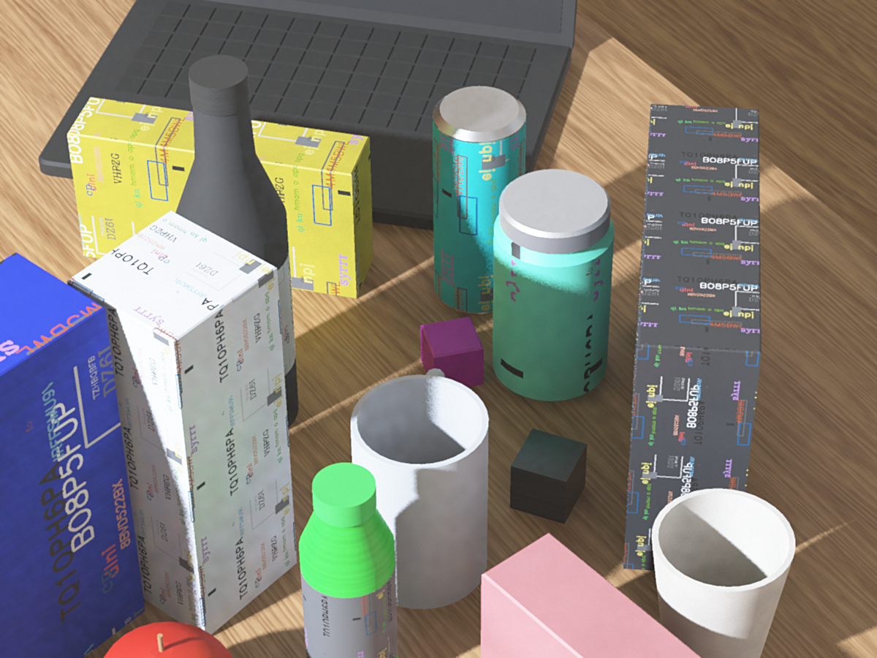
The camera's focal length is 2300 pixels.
Who is nearer to the camera, the bottle located at (348,569) or point (399,154)? Reply in plain English.
Answer: Measured from the camera, the closer of the bottle located at (348,569) and point (399,154) is the bottle located at (348,569).
Who is nearer to the camera, point (431,110) or the mug located at (429,495)? Reply in plain English.
Answer: Measured from the camera, the closer of point (431,110) and the mug located at (429,495) is the mug located at (429,495).
Who is nearer to the camera, the jar located at (552,284) or point (131,654)? Reply in plain English.
Answer: Measured from the camera, the closer of the jar located at (552,284) and point (131,654) is point (131,654).
Say the depth of the box located at (199,416). In metres, please. Reply in plain English.
Answer: The estimated depth of the box located at (199,416) from the camera is 1.088 m.
Estimate how far from the lens point (160,225) is. In metres, please. Reply in plain English.
Answer: The range from the camera to point (160,225) is 1.110 m.
